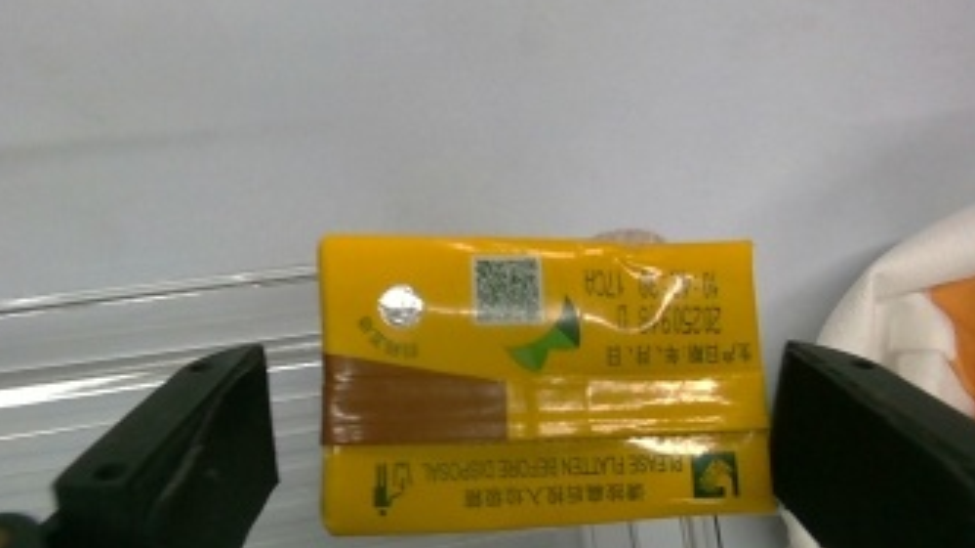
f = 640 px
Query: 6 cm of clearance, enough for the yellow carton at pixel (543, 388)?
Result: yep
Query: How much length does the yellow carton at pixel (543, 388) have in centimetres?
Result: 6.3 cm
Query: For this image, determine the depth of the yellow carton at pixel (543, 388). (Unit: centimetres)
Result: 8.9 cm
